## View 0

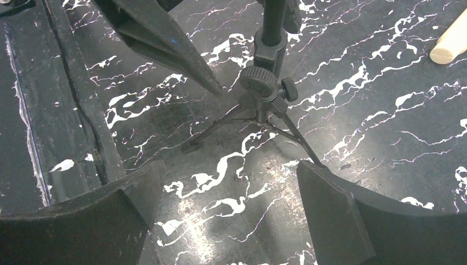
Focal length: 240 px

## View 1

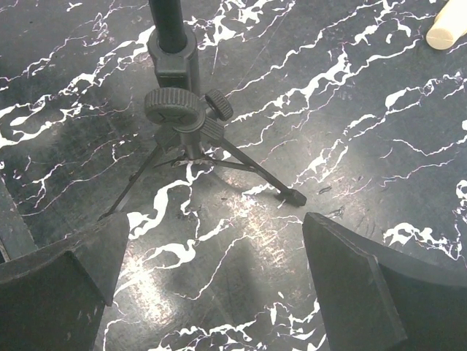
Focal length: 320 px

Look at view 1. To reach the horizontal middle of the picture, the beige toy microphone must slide left.
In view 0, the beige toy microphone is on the right.
